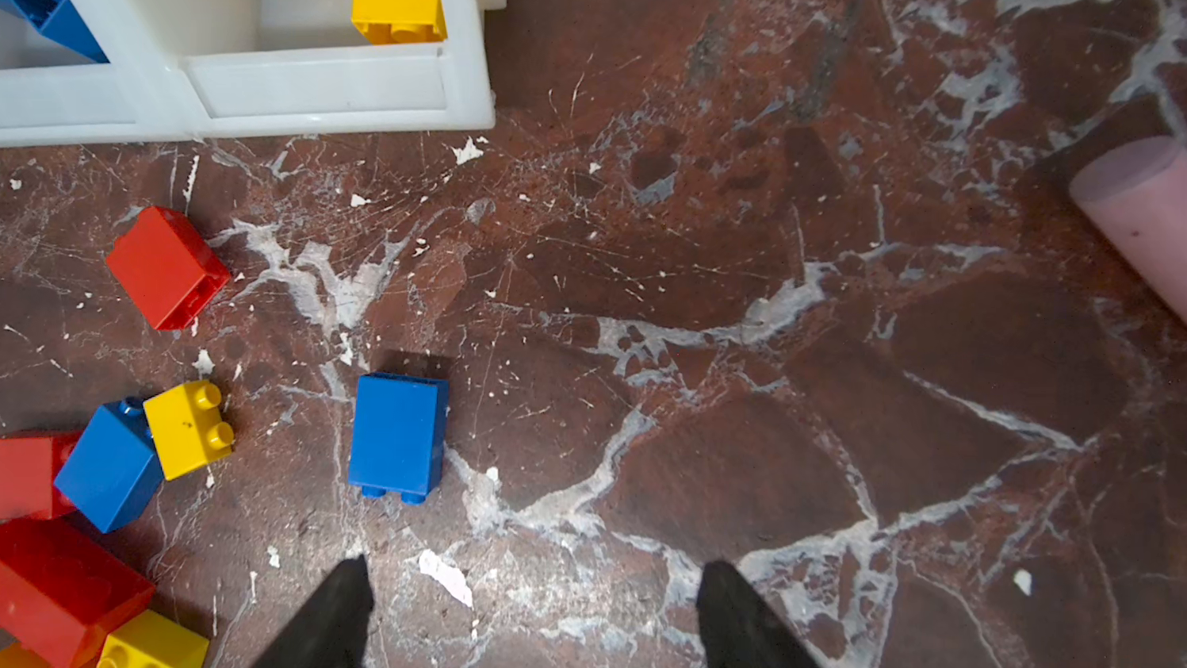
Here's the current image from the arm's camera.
Prompt: Jaw opening for the blue lego @ (400, 405)? I need it in cm. A rough figure will do. Tell me briefly.
Response: Around 3 cm across.

Prompt: In the actual world, the blue lego @ (400, 405) is how far from the pink cylinder @ (1146, 193)? I need it in cm. A rough figure will do. Tell me briefly.
Response: roughly 24 cm

